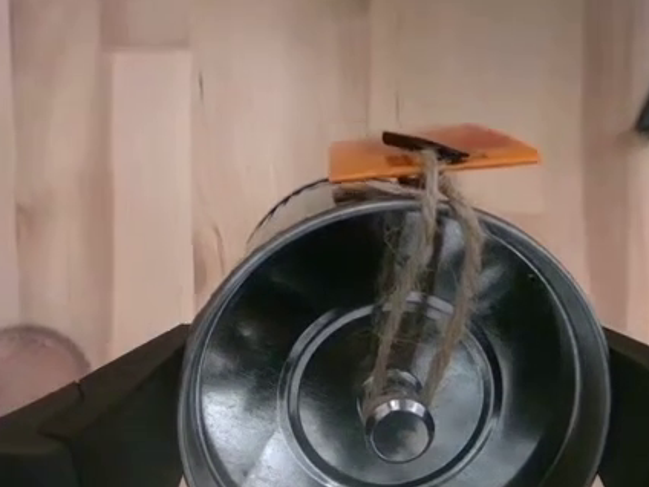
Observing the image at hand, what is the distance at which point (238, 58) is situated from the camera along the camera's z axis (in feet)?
0.85

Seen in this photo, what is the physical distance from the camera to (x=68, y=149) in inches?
10.26

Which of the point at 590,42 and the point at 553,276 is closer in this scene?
the point at 553,276

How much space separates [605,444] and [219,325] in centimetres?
7.2

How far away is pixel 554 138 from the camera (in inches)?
10.20

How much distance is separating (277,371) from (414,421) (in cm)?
2.6

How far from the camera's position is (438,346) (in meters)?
0.09

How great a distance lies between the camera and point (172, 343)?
88 mm

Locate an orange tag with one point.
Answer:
(482, 149)

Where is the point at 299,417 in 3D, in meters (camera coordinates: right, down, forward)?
(-0.005, 0.032, 0.091)

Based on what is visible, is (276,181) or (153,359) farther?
(276,181)

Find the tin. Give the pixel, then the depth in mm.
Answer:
[397,365], 87 mm

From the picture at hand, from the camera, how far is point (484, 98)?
259mm

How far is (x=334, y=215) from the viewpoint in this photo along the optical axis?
3.20 inches

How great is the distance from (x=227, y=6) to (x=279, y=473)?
238mm

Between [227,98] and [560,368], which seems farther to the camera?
[227,98]

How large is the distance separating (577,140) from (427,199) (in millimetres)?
219

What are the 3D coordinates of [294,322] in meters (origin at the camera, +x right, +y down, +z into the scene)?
(-0.005, 0.014, 0.089)

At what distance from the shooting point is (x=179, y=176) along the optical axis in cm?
26.1
